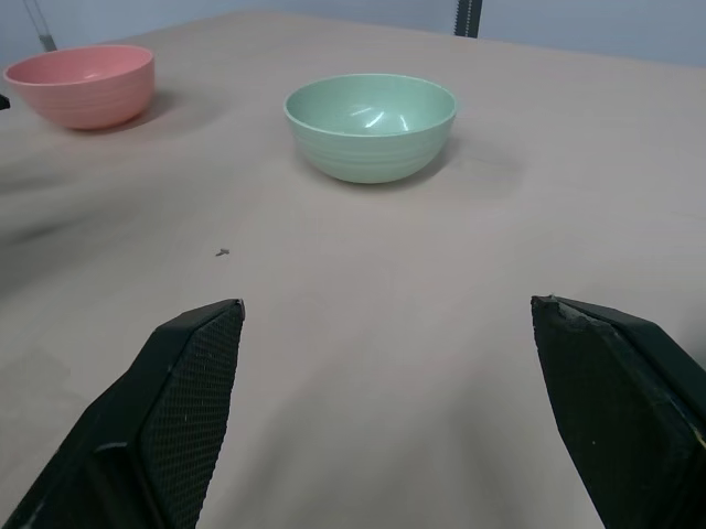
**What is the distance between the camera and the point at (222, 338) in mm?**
88 mm

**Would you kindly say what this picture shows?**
The picture shows a robot gripper's view of a pale surface with a green bowl and a pink bowl on it.

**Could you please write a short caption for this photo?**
Two pastel bowls in front of a dark gripper.

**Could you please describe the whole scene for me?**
A light green bowl and a pink bowl sit on a pale, mostly bare surface, with the pink one off to the left. Two dark gripper fingers reach in from the bottom corners of the view. A tiny dark speck lies on the surface, and the background is a pale bluish grey.

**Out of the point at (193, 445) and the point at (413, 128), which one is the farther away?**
the point at (413, 128)

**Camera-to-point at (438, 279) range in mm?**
258 mm

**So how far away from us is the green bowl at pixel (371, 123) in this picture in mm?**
378 mm

